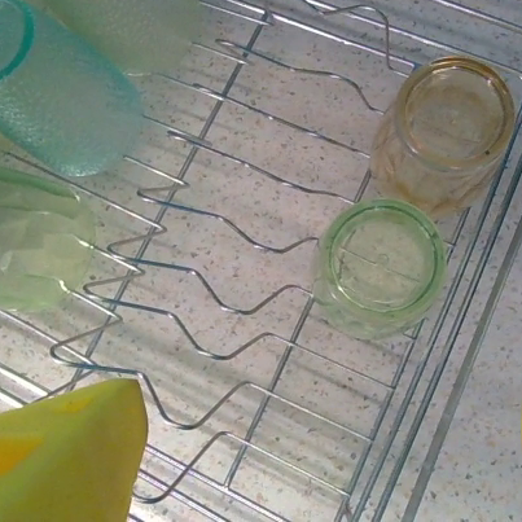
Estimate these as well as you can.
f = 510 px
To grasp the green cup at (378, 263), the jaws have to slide right.
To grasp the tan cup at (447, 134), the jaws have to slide right.
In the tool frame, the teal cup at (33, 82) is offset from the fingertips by 5.7 inches to the left, 0.9 inches up and 7.0 inches forward.
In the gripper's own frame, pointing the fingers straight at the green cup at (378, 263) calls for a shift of 0.8 inches to the right and 1.7 inches down.
